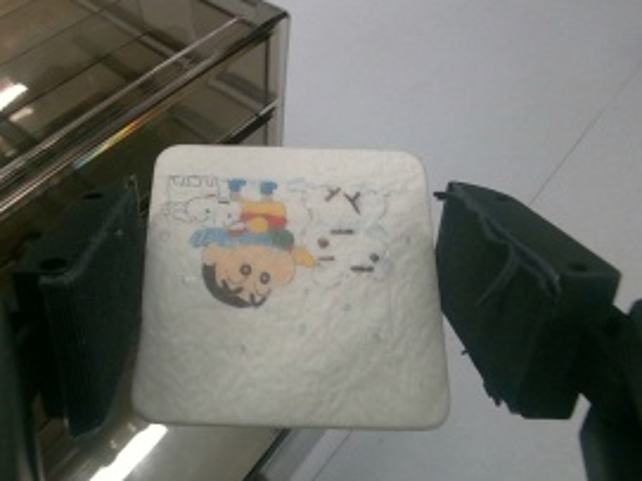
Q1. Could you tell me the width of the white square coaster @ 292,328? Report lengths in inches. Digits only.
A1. 2.0

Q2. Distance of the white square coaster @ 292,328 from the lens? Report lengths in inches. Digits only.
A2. 3.4

